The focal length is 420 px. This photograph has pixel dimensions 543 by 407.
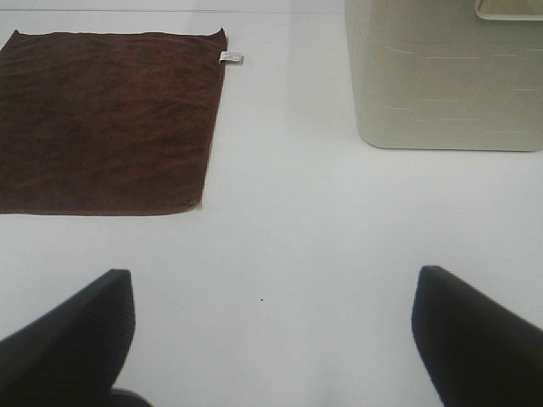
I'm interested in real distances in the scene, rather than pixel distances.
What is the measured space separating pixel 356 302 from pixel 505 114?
0.25m

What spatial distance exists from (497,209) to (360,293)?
0.581ft

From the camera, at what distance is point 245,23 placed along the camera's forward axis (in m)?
0.65

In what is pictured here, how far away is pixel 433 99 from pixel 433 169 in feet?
0.27

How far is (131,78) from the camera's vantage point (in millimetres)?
566

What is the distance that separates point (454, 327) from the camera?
0.322 ft

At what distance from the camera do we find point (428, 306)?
4.37 inches

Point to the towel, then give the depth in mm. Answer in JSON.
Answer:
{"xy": [106, 119], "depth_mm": 517}

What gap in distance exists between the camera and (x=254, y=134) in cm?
50.6

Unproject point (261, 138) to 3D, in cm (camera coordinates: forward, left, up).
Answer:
(50.1, 1.2, 5.9)

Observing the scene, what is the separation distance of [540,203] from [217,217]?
0.33m

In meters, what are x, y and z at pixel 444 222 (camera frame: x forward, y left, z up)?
(0.427, -0.172, -0.034)

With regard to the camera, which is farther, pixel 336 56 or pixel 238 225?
pixel 336 56

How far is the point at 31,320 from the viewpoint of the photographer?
1.202ft

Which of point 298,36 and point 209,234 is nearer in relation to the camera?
point 209,234

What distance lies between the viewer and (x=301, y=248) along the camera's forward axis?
409mm

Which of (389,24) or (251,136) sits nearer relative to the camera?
(389,24)

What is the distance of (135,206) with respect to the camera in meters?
0.44
